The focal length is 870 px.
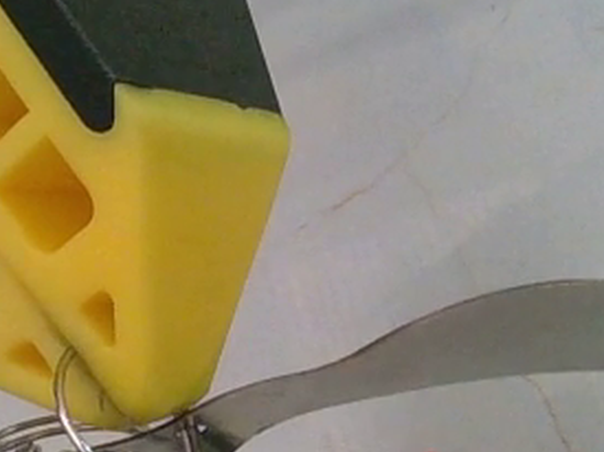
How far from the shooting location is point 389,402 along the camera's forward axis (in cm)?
28.5

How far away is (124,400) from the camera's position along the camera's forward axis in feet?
0.317

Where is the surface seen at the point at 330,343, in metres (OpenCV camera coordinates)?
(0.009, 0.040, 0.302)

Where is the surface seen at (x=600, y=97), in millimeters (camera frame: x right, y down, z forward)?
(96, -42, 304)

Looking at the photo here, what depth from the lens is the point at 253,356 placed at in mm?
311

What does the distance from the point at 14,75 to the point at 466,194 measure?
23.6cm

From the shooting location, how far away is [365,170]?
1.071 ft

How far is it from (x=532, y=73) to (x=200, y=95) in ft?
0.788

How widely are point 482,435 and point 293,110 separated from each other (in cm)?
14.7

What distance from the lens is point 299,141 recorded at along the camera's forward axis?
13.51 inches

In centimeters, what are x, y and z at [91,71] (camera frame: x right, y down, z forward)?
(-2.1, -1.5, 8.4)

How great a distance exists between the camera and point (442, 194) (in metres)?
0.310

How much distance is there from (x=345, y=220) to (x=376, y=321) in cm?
4.1

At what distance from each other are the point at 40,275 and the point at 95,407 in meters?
0.017

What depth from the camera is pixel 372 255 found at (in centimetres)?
31.0

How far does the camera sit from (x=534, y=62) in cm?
31.9

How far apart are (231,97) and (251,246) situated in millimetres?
19

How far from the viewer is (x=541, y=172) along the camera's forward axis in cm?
30.1
